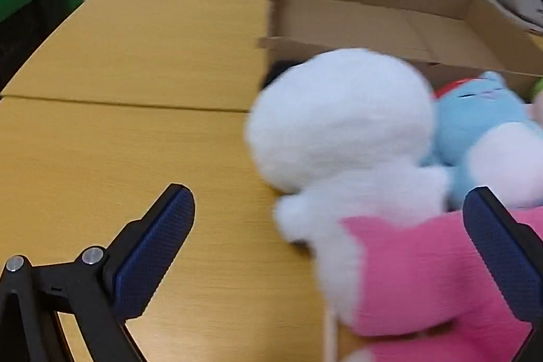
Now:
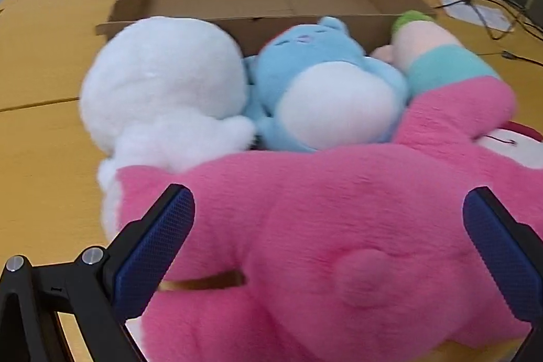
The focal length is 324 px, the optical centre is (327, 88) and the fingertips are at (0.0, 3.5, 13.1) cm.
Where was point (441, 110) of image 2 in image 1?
out of view
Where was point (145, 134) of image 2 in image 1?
[367, 181]
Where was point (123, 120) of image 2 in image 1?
[337, 162]
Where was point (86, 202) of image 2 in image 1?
[232, 233]
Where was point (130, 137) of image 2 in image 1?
[347, 182]
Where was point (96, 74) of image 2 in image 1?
[293, 102]
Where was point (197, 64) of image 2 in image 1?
[415, 110]
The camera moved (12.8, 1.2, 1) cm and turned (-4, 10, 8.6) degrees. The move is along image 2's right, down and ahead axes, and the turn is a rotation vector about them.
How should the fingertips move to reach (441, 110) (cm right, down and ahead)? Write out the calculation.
Match in image 1: out of view, so can't triangulate
Depth by eye ≈ 23.9 cm
Right of the camera ≈ 8.8 cm
Down from the camera ≈ 1.7 cm
From the fingertips = (right, down, depth) − fingertips = (8.8, 1.7, 23.9) − (0.0, 3.5, 13.1) = (8.8, -1.8, 10.8) cm
Would the fingertips close on that exact spot? no
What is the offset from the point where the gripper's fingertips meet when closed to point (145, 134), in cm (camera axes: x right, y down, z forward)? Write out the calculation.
Match in image 1: (367, 181)
Lens distortion: too large to triangulate
Depth by eye ≈ 21.0 cm
Right of the camera ≈ -13.4 cm
Down from the camera ≈ 3.4 cm
From the fingertips = (right, down, depth) − fingertips = (-13.4, 3.4, 21.0) − (0.0, 3.5, 13.1) = (-13.4, -0.1, 7.9) cm
Would the fingertips close on that exact spot? no
